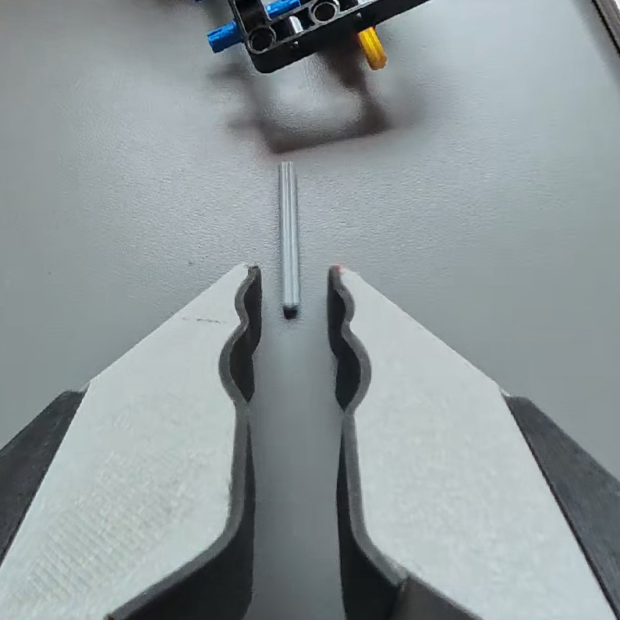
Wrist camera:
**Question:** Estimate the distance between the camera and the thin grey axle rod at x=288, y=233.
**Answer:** 16.0 cm, roughly.

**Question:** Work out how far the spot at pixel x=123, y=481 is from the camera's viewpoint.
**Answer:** Looks like 7.9 cm.

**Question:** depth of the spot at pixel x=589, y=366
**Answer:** Roughly 15.2 cm from the viewpoint.

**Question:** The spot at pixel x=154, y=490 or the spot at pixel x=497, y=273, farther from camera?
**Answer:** The spot at pixel x=497, y=273, by depth.

